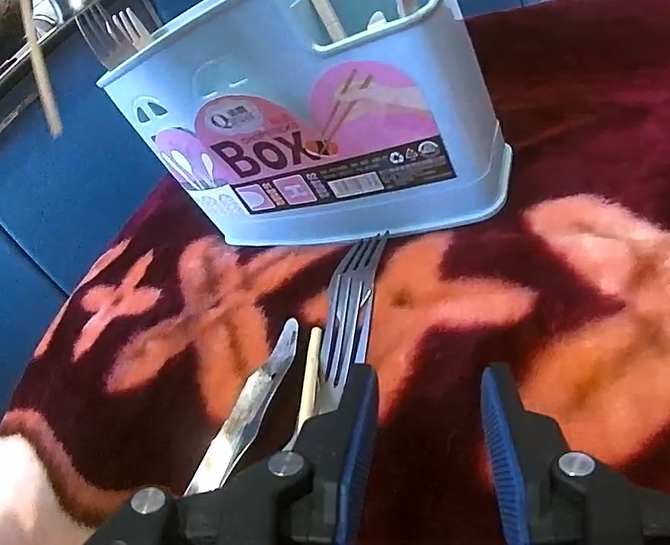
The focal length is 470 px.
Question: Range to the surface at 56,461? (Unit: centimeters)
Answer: 23.7

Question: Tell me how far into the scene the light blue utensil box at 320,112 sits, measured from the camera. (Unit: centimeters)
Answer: 19.1

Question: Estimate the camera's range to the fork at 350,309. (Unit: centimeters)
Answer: 20.1

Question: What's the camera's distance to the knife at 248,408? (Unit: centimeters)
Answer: 18.9

